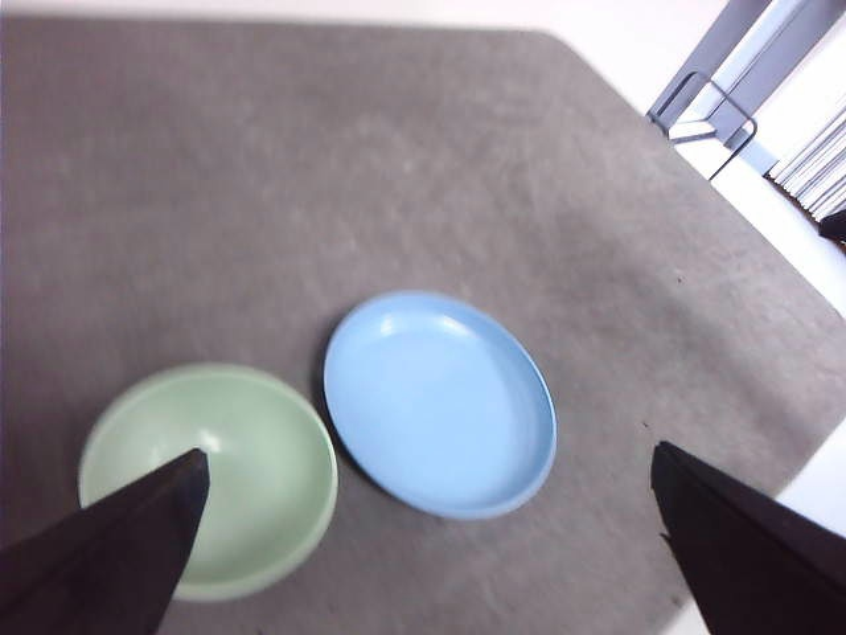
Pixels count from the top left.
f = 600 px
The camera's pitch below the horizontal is 46 degrees.
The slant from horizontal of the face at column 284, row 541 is 42 degrees.
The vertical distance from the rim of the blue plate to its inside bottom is 1.6 centimetres.
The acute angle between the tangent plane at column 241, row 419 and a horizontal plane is 62 degrees.
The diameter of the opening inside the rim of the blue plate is 18.4 centimetres.
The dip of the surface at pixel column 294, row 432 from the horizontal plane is 62 degrees.
